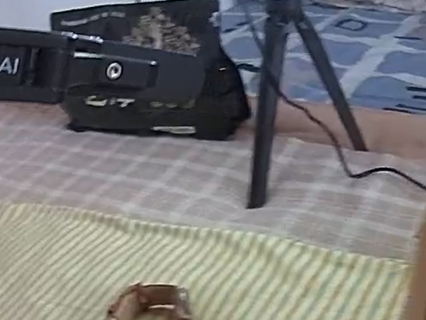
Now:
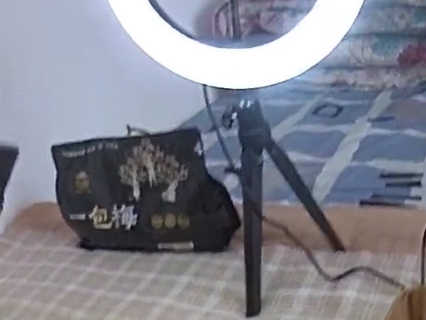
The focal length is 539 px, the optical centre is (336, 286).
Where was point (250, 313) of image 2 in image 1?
[252, 204]
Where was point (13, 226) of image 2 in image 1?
[0, 109]
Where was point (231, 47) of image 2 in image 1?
out of view
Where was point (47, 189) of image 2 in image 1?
hidden
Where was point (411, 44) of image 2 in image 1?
out of view
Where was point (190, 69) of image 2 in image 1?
out of view
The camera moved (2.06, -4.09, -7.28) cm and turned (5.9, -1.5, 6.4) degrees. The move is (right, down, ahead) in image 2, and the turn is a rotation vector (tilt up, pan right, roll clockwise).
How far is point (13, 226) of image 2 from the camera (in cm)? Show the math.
In image 1: (0, 109)
Lens distortion: too large to triangulate
Estimated depth ~ 73.3 cm
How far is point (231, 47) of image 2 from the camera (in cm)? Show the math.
In image 1: out of view, so can't triangulate
Estimated depth ~ 42.6 cm
